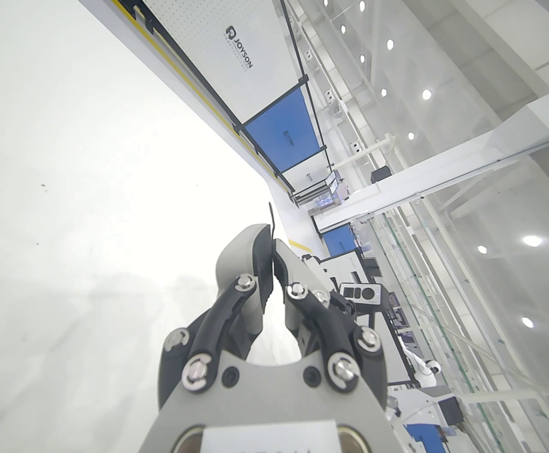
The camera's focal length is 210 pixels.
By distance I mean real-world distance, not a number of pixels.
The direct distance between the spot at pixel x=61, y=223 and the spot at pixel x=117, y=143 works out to 13 cm.
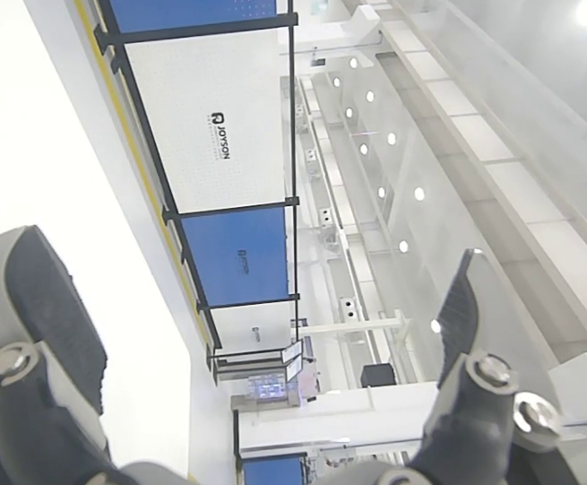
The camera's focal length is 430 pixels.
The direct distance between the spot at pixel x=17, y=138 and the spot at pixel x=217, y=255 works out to 293 cm.
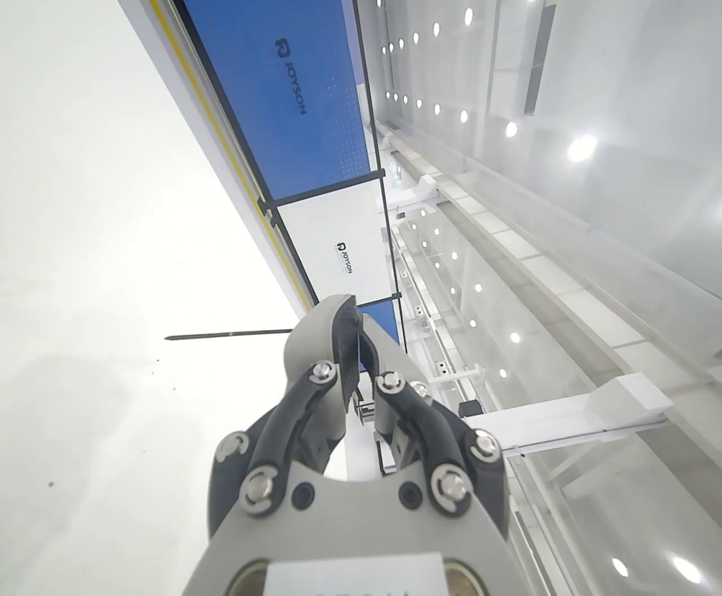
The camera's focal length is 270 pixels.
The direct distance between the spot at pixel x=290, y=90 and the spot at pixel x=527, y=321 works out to 452 cm.
